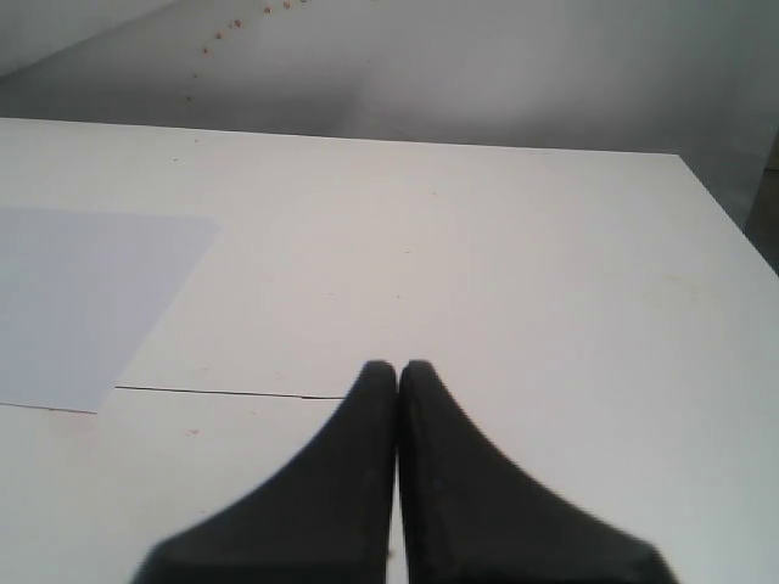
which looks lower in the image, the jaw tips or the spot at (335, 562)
the spot at (335, 562)

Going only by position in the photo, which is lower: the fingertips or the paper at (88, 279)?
the fingertips

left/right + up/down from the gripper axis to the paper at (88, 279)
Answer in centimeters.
21.5 centimetres left / 8.7 centimetres down

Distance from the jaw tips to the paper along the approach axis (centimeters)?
~30.8 centimetres

